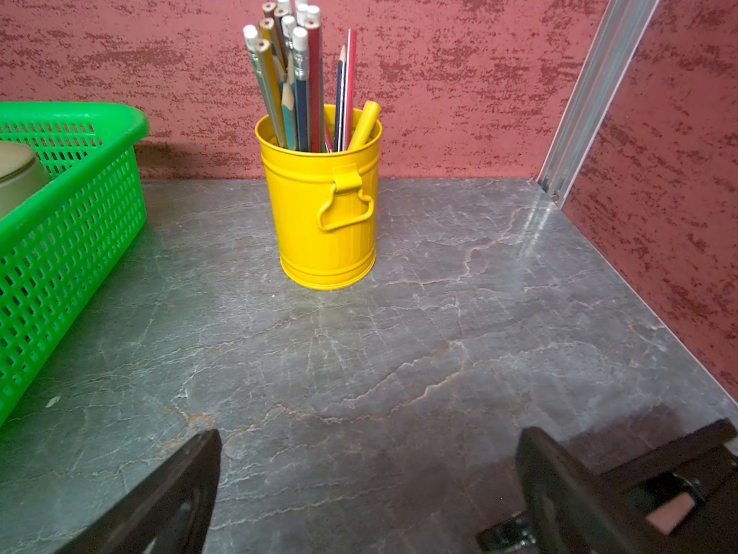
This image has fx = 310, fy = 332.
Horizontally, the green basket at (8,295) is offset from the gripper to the left.
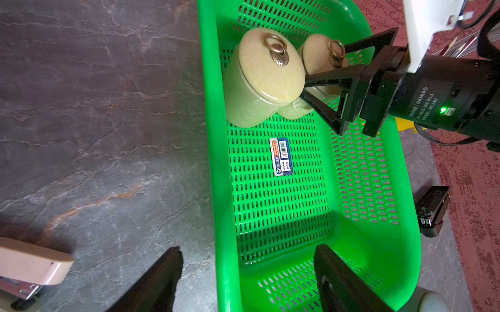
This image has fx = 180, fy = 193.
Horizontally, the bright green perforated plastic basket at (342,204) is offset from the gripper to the right.
